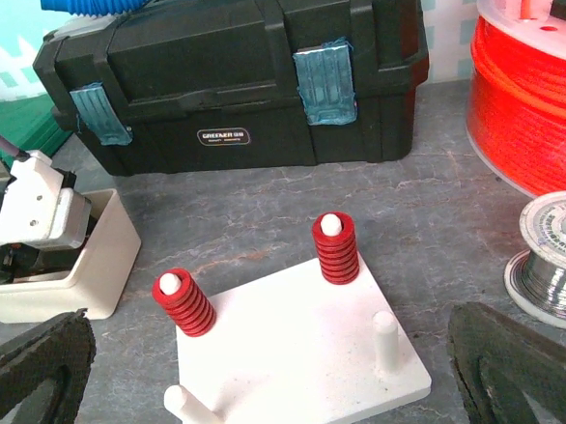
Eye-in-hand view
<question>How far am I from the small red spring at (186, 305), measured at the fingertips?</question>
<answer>0.177 metres</answer>
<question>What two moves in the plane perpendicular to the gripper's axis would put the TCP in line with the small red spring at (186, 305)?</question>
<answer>left: 0.052 metres, down: 0.112 metres</answer>
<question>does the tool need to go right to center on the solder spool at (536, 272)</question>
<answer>yes</answer>
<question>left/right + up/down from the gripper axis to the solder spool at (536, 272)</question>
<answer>right: 0.177 metres, down: 0.078 metres</answer>
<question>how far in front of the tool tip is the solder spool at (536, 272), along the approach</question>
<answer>0.124 metres</answer>
